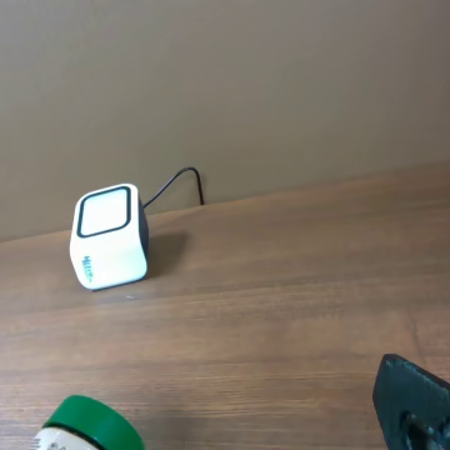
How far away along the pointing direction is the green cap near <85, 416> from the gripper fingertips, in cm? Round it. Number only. 10
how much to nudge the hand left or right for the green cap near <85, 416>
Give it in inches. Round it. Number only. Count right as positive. -2
